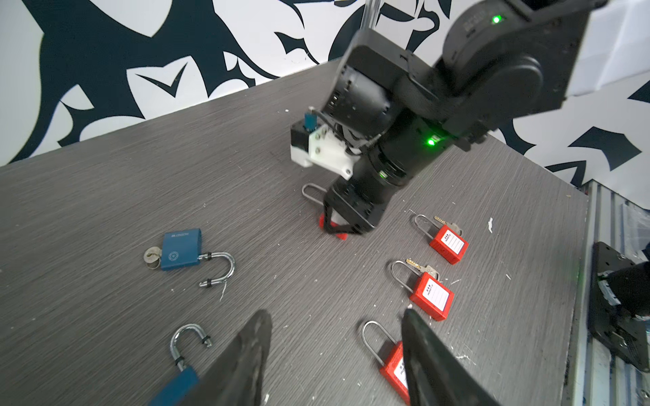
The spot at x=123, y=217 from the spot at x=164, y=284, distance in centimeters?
11.5 centimeters
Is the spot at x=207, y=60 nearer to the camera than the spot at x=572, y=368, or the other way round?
the spot at x=572, y=368
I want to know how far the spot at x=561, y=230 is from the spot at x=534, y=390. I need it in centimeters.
30.8 centimeters
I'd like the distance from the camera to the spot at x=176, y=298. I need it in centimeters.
26.4 centimeters
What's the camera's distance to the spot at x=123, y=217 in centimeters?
30.7 centimeters
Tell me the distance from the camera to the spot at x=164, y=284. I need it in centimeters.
27.0 centimeters
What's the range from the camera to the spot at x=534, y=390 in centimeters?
27.9 centimeters
